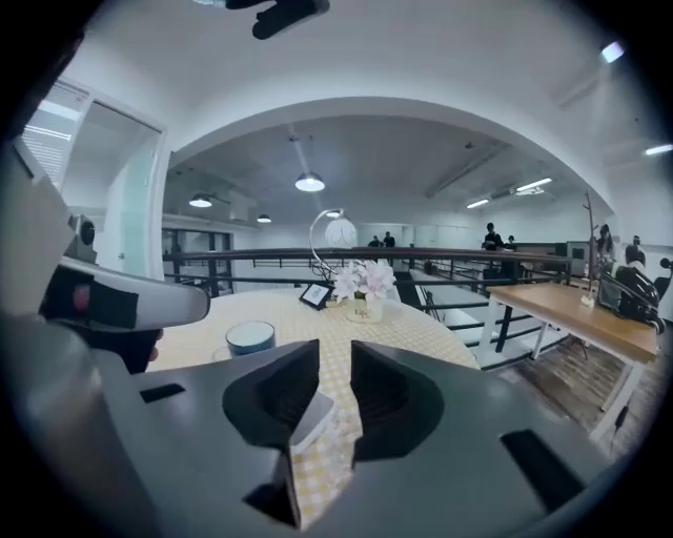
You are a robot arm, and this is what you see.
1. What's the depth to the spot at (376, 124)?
213.7 cm.
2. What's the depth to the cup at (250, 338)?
20.0 cm.
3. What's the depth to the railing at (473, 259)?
92.7 cm.
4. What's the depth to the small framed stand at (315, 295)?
62.9 cm.
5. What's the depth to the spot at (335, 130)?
232.5 cm.
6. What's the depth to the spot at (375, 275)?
43.1 cm.
